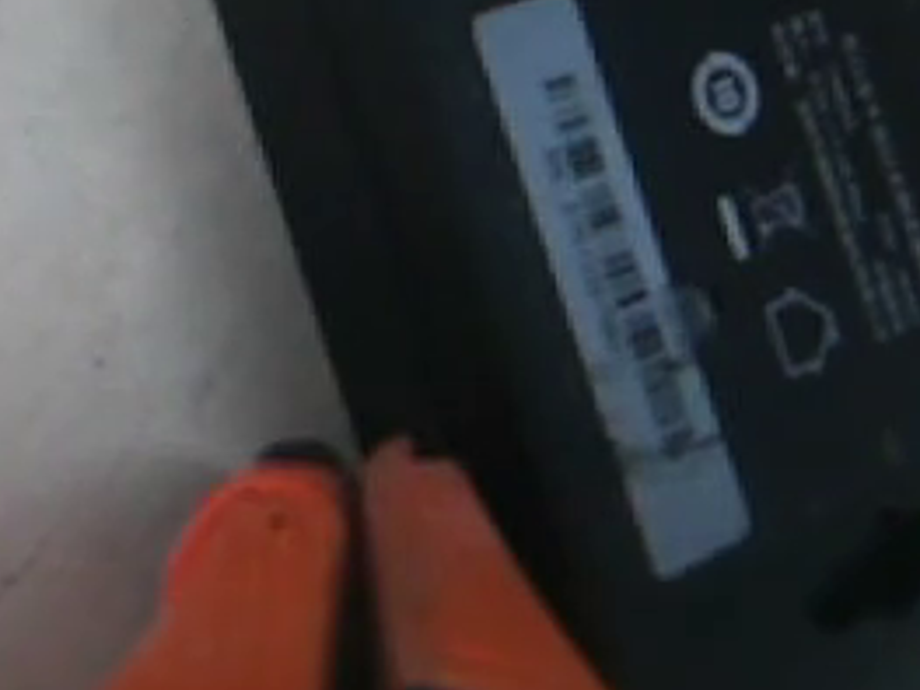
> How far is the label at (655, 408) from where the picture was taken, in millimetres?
111
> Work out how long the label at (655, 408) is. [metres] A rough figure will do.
0.04
